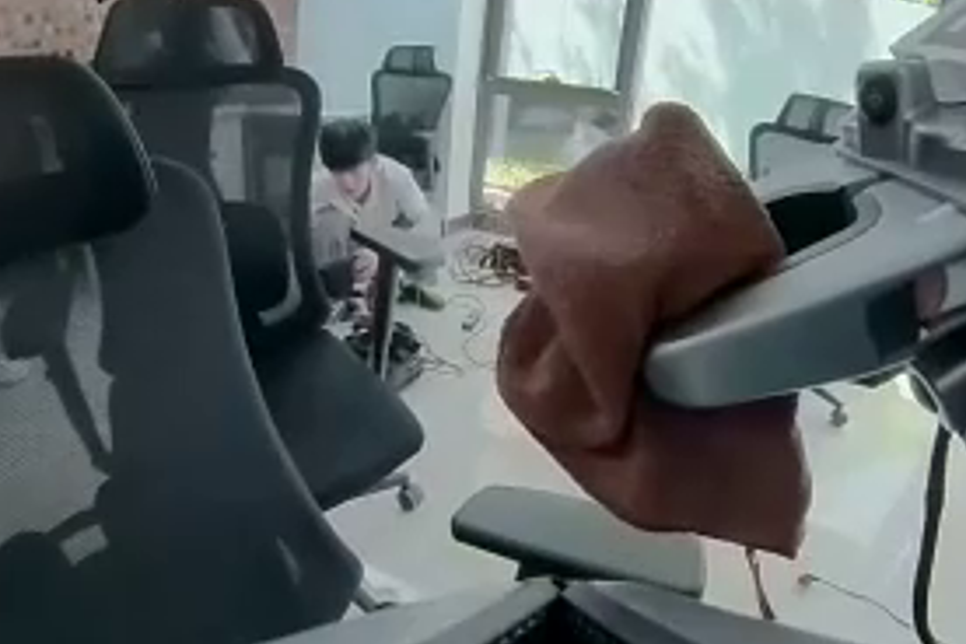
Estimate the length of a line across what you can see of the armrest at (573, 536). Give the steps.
Real size ≈ 23.8 cm
Edges: (452, 523), (702, 551)
Apparent size = √((702 - 452)² + (551 - 523)²) = 252 px
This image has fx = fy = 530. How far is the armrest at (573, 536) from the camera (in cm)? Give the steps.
Distance from the camera = focal length · real size / apparent size = 530 · 23.8 / 252 = 50.1 cm
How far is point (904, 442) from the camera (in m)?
1.864
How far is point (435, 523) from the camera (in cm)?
129.3
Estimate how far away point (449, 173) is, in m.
3.209
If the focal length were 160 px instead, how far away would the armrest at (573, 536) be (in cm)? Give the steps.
Distance from the camera = focal length · real size / apparent size = 160 · 23.8 / 252 = 15.1 cm
